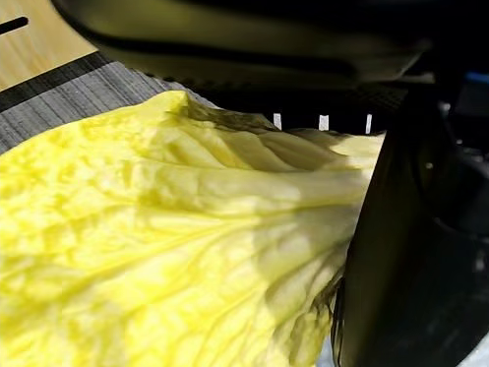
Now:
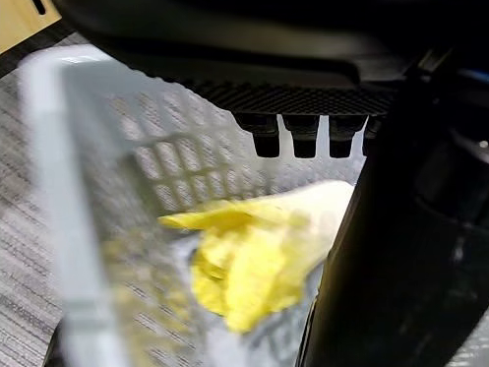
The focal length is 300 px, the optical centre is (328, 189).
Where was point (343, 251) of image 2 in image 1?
on the gripper
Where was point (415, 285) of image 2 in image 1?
on the gripper
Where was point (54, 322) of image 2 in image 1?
hidden
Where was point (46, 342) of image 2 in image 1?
hidden
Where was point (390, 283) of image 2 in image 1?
on the gripper
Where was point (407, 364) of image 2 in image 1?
on the gripper
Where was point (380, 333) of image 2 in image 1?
on the gripper
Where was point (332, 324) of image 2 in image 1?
on the gripper
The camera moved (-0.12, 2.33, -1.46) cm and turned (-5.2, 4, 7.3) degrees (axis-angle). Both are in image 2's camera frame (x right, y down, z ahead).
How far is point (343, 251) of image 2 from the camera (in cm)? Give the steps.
Same point in image 1: it moves with the camera, so can't triangulate
Depth ~ 6.9 cm
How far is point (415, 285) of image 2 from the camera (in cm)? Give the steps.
Same point in image 1: it moves with the camera, so can't triangulate
Depth ~ 6.0 cm
